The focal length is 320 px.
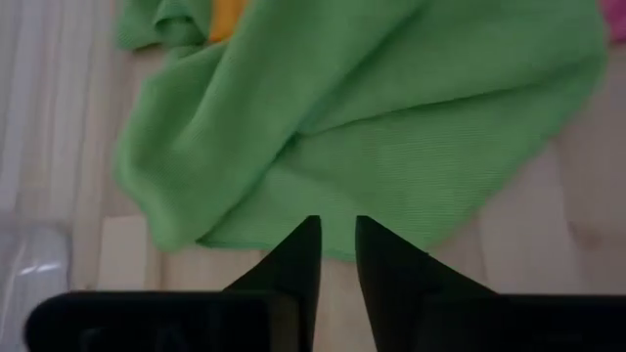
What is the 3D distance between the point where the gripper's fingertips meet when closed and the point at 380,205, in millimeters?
90

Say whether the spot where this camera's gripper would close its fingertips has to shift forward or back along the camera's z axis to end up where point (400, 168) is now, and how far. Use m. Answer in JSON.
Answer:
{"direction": "forward", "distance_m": 0.086}

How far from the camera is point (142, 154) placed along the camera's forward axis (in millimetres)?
192

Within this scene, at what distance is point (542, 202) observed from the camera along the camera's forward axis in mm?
183

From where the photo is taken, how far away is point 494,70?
17.1 centimetres

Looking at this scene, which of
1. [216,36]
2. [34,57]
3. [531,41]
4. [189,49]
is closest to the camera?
[531,41]

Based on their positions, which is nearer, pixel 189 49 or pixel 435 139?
pixel 435 139

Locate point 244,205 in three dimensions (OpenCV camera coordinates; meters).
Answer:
(-0.047, 0.018, 0.211)

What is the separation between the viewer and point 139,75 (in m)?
0.272

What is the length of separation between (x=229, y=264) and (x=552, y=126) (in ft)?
0.723

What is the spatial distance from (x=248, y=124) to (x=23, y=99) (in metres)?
0.267

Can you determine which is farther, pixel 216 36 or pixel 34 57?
pixel 34 57

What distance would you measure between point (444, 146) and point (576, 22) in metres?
0.090

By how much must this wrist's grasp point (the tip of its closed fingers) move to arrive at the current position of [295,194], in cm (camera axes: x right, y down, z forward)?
(-2.3, -0.9, 9.5)

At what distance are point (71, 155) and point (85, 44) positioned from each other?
4.27 inches

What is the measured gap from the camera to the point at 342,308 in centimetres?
19.9

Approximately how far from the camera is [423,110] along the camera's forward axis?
19.4cm

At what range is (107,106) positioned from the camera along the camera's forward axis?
27.5 cm

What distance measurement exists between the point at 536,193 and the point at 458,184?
0.153 feet

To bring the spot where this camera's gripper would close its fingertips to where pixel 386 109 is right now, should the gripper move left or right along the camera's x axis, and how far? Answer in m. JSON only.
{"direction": "right", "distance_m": 0.033}

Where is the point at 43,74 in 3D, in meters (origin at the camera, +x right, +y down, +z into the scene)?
(-0.261, -0.100, 0.300)

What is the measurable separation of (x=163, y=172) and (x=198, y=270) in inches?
3.03

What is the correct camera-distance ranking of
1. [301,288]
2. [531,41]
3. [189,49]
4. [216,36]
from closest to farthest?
1. [301,288]
2. [531,41]
3. [216,36]
4. [189,49]

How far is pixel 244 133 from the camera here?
0.633 feet

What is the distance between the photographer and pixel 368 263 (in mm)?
92

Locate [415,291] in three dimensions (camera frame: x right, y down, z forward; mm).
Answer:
(20, 22, 63)

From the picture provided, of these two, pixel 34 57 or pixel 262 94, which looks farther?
pixel 34 57
